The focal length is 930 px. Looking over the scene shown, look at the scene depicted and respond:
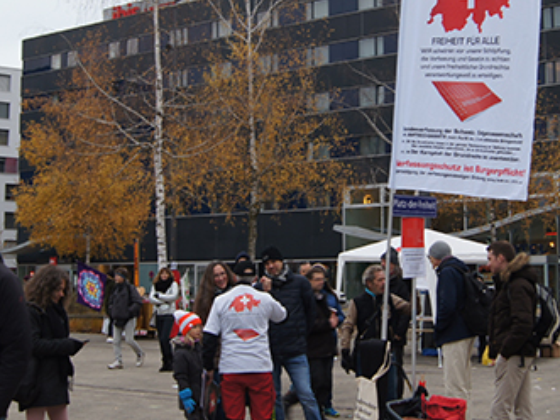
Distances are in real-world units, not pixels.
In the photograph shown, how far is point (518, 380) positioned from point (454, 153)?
213 cm

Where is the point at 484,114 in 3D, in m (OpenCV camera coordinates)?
(1.89, -0.89, 8.63)

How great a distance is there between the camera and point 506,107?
8.56 meters

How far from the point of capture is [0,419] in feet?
14.4

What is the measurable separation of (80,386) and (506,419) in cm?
870

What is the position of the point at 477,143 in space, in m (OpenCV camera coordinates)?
(1.82, -0.62, 8.64)

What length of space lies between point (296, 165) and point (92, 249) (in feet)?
46.4

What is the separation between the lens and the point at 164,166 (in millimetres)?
27420

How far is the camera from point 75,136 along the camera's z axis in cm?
3529

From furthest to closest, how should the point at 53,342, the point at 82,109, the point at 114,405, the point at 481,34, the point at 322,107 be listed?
1. the point at 322,107
2. the point at 82,109
3. the point at 114,405
4. the point at 481,34
5. the point at 53,342

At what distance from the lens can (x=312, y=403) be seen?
9.26 metres

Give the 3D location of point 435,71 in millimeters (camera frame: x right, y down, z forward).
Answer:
(1481, -1316, 8872)

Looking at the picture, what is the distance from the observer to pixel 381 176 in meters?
41.8

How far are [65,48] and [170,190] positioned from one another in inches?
1118

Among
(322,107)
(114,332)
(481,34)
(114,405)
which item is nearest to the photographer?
(481,34)

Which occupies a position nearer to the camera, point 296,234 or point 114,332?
point 114,332

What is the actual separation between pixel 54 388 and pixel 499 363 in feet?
12.0

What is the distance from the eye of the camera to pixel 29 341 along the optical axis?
4553 mm

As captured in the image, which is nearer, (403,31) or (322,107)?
(403,31)

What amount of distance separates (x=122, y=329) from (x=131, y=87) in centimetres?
1516

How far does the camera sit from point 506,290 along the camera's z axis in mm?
7965

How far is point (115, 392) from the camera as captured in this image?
567 inches

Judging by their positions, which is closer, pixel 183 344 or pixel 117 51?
pixel 183 344
